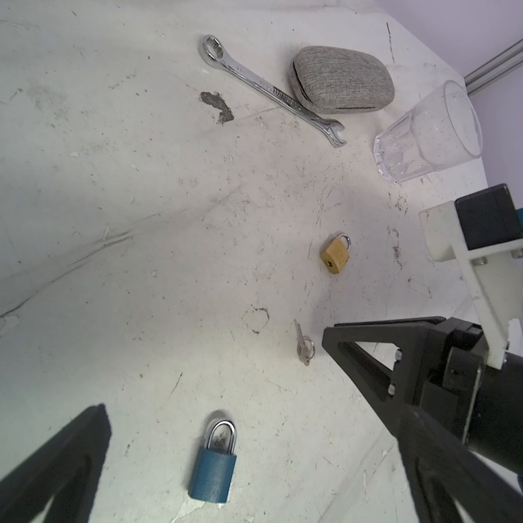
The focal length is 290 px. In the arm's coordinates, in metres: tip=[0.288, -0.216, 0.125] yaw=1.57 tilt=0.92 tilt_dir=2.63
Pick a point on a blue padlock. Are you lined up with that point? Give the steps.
Blue padlock: at (216, 463)
Spot straight below the gripper: (158, 394)
Offset right in the image ≈ 0.036 m
Offset up in the image ≈ -0.038 m
Image right, in the arm's axes = (cos(yaw), sin(yaw)) = (cos(1.57), sin(1.57)) = (0.001, 1.000)
Image up, in the arm's axes = (-sin(yaw), cos(yaw)) = (-1.000, 0.001)
Move = offset right × image right + offset up × image up = 0.036 × (0.001, 1.000) + (-0.038) × (-1.000, 0.001) = (0.038, 0.036) m
Goal = tip + move = (0.288, -0.216) + (0.038, 0.036) = (0.326, -0.180) m
Distance to move = √(0.038² + 0.036²) = 0.052 m
Lined up (within 0.02 m)? 0.052 ≥ 0.02, so no
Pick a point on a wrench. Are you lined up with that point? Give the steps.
Wrench: at (216, 57)
Spot straight below the gripper: (158, 394)
Offset right in the image ≈ 0.023 m
Offset up in the image ≈ 0.254 m
Image right, in the arm's axes = (cos(yaw), sin(yaw)) = (cos(1.57), sin(1.57)) = (0.001, 1.000)
Image up, in the arm's axes = (-sin(yaw), cos(yaw)) = (-1.000, 0.001)
Move = offset right × image right + offset up × image up = 0.023 × (0.001, 1.000) + 0.254 × (-1.000, 0.001) = (-0.254, 0.023) m
Goal = tip + move = (0.288, -0.216) + (-0.254, 0.023) = (0.034, -0.193) m
Distance to move = √((-0.254)² + 0.023²) = 0.255 m
Lined up (within 0.02 m)? 0.255 ≥ 0.02, so no
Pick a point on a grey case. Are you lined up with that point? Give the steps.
Grey case: at (341, 80)
Spot straight below the gripper: (158, 394)
Offset right in the image ≈ 0.144 m
Offset up in the image ≈ 0.267 m
Image right, in the arm's axes = (cos(yaw), sin(yaw)) = (cos(1.57), sin(1.57)) = (0.001, 1.000)
Image up, in the arm's axes = (-sin(yaw), cos(yaw)) = (-1.000, 0.001)
Move = offset right × image right + offset up × image up = 0.144 × (0.001, 1.000) + 0.267 × (-1.000, 0.001) = (-0.267, 0.144) m
Goal = tip + move = (0.288, -0.216) + (-0.267, 0.144) = (0.021, -0.072) m
Distance to move = √((-0.267)² + 0.144²) = 0.303 m
Lined up (within 0.02 m)? 0.303 ≥ 0.02, so no
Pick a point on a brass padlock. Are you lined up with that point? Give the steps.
Brass padlock: at (335, 255)
Spot straight below the gripper: (158, 394)
Offset right in the image ≈ 0.150 m
Offset up in the image ≈ 0.105 m
Image right, in the arm's axes = (cos(yaw), sin(yaw)) = (cos(1.57), sin(1.57)) = (0.001, 1.000)
Image up, in the arm's axes = (-sin(yaw), cos(yaw)) = (-1.000, 0.001)
Move = offset right × image right + offset up × image up = 0.150 × (0.001, 1.000) + 0.105 × (-1.000, 0.001) = (-0.105, 0.150) m
Goal = tip + move = (0.288, -0.216) + (-0.105, 0.150) = (0.183, -0.066) m
Distance to move = √((-0.105)² + 0.150²) = 0.183 m
Lined up (within 0.02 m)? 0.183 ≥ 0.02, so no
